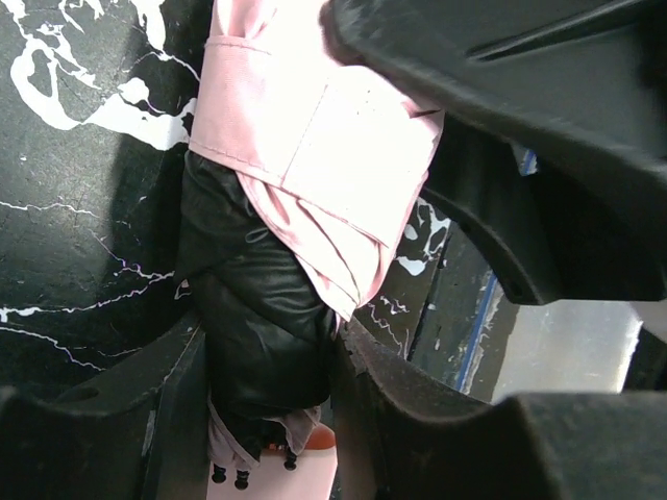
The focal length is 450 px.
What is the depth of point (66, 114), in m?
0.119
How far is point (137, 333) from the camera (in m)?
0.143
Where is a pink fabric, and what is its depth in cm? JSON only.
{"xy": [322, 138], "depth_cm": 10.2}
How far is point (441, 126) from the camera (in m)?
0.114
